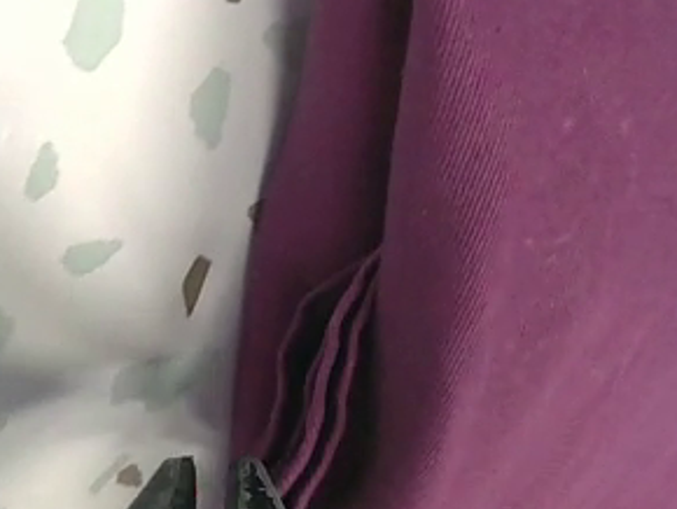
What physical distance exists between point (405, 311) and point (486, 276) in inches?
0.52

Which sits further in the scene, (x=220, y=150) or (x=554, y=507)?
(x=554, y=507)

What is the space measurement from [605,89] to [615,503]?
12.4 centimetres

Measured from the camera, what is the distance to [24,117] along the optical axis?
0.393ft

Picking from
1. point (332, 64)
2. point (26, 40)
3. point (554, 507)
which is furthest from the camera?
point (554, 507)

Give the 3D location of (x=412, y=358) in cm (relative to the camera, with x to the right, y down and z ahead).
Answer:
(1.1, 1.6, 13.6)

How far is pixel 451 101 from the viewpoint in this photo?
0.121m

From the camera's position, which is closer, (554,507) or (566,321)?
(566,321)

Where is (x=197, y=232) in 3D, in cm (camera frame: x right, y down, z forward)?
(-2.4, -0.4, 15.6)

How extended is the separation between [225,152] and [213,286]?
0.027 meters

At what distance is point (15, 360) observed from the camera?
0.139 m

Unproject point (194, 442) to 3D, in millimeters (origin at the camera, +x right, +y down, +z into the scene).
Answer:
(-30, 39, 187)

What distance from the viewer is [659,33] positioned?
0.149 m

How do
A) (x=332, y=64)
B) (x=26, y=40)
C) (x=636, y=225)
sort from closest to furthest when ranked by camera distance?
(x=26, y=40)
(x=332, y=64)
(x=636, y=225)

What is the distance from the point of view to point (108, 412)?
162 millimetres

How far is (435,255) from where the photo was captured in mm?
129

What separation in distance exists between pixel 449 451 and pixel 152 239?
0.059m

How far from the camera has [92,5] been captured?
119mm

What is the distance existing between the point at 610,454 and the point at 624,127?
0.085 meters

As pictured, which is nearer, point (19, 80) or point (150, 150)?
point (19, 80)

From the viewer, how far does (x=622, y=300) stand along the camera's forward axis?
16.3cm

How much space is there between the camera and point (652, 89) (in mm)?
149
